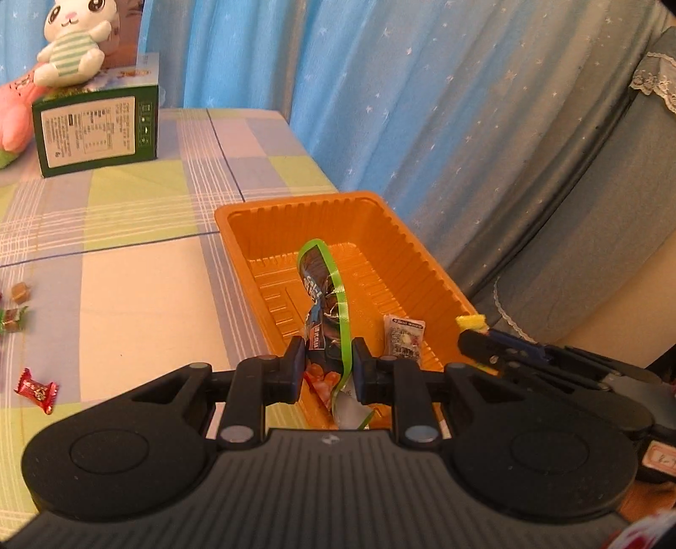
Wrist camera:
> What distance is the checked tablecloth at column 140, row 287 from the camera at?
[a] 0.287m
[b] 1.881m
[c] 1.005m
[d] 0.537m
a
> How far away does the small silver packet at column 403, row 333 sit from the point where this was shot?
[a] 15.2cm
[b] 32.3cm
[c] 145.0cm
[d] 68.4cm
b
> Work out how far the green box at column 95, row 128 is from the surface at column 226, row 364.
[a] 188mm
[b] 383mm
b
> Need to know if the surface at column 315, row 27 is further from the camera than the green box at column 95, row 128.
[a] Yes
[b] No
a
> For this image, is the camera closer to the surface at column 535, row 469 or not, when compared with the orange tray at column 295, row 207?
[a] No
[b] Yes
b
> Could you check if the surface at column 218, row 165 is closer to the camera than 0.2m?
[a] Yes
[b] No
b
